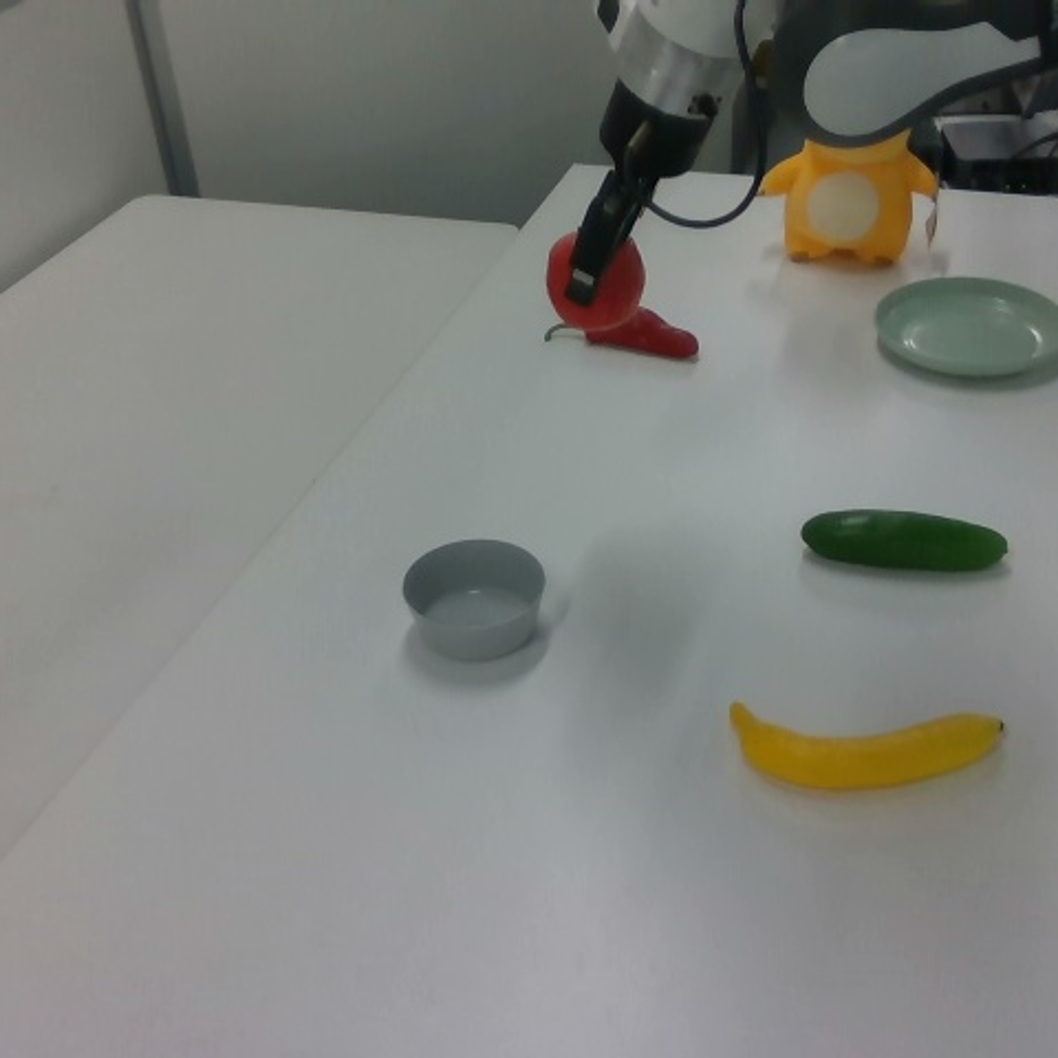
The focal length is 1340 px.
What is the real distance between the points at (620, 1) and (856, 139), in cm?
21.8
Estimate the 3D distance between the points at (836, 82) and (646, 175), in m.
0.196
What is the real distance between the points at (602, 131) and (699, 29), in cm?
11.7
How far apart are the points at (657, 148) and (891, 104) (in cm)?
19.2
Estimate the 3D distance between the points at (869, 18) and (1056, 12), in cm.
10.4
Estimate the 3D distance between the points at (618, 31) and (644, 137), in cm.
7.4
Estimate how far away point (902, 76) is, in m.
0.788
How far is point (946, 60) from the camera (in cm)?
78.5
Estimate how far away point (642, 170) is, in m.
0.962
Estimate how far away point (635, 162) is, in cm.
95.8
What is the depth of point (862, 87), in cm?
79.1
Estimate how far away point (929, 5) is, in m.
0.774
